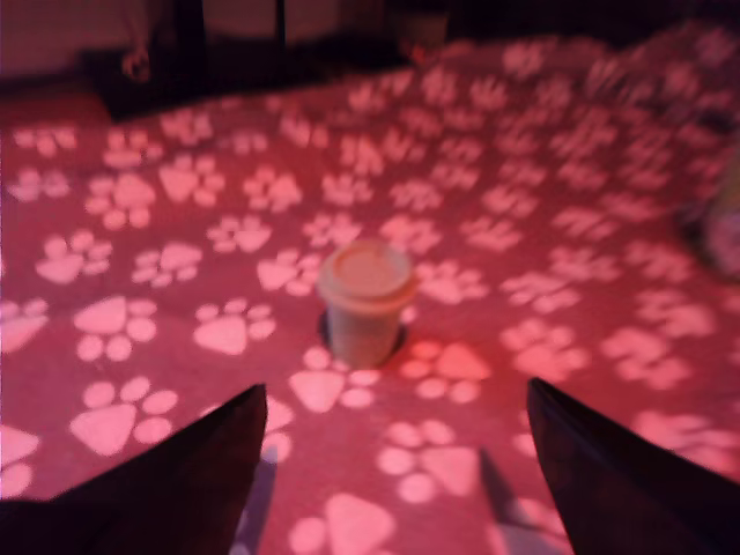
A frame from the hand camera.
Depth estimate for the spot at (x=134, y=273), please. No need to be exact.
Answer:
about 236 mm
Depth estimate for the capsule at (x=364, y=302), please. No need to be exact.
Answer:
about 177 mm
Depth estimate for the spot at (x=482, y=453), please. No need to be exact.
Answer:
about 176 mm
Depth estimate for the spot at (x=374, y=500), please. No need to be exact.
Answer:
about 161 mm
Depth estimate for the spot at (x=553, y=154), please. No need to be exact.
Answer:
about 375 mm
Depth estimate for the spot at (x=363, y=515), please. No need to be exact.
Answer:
about 157 mm
